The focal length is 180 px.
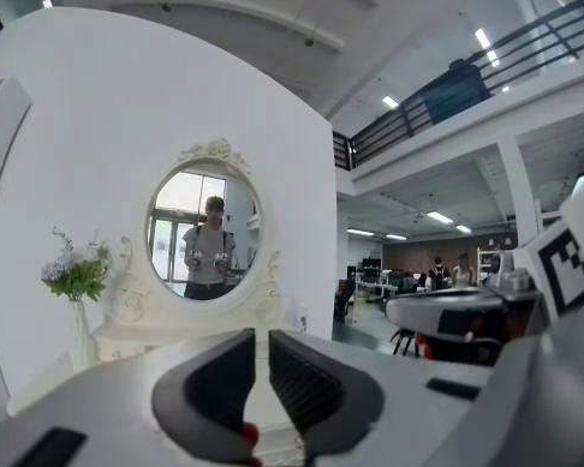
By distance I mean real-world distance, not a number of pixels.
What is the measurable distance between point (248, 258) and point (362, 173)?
293.9 cm

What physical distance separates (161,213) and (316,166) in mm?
793

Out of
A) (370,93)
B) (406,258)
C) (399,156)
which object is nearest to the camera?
(399,156)

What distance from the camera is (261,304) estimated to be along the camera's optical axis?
701 mm

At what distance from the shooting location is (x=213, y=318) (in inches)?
23.47

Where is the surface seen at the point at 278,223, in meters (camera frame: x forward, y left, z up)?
(0.788, 0.060, 0.042)

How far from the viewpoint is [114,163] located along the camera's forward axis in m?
0.474

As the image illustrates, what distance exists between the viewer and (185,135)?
61.4 centimetres

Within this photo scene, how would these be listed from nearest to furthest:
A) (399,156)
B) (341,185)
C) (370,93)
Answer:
1. (399,156)
2. (341,185)
3. (370,93)

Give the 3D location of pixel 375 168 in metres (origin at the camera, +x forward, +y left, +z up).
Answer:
(2.801, -1.367, 1.047)

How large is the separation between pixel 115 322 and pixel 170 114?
861 mm

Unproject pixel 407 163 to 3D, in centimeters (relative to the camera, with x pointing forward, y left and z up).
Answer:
(235.2, -167.0, 98.8)

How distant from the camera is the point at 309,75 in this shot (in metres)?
3.966

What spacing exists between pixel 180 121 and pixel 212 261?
0.611 m

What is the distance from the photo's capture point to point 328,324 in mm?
901

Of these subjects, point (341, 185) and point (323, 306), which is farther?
point (341, 185)

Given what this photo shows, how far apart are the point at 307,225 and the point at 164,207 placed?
2.067 ft

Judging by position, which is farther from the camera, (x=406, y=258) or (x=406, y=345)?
(x=406, y=258)

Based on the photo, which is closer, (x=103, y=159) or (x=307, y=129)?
(x=103, y=159)

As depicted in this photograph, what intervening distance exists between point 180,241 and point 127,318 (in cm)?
34.8

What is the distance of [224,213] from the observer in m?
0.700

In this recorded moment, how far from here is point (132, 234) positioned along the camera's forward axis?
48.4 cm

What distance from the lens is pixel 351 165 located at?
3.452 m
